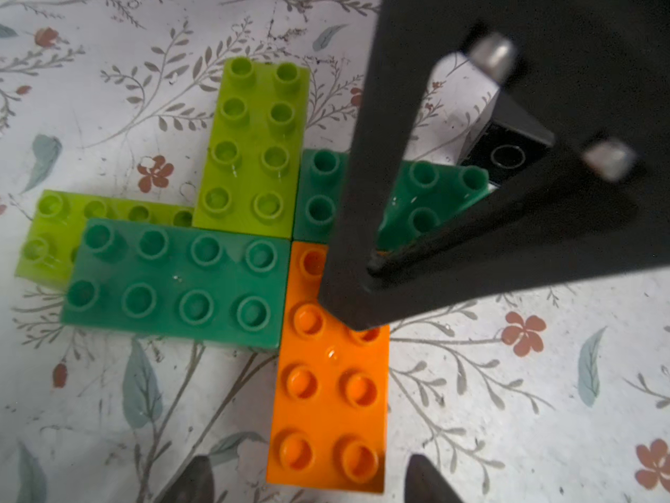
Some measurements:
**If I tell someone standing where the camera is to look right of the orange brick at (329, 397) to find the dark green brick at (170, 286), is that correct advice?**
No.

**If the dark green brick at (170, 286) and the orange brick at (329, 397) swapped places, which one would move leftward in the picture, the orange brick at (329, 397) or the dark green brick at (170, 286)?**
The orange brick.

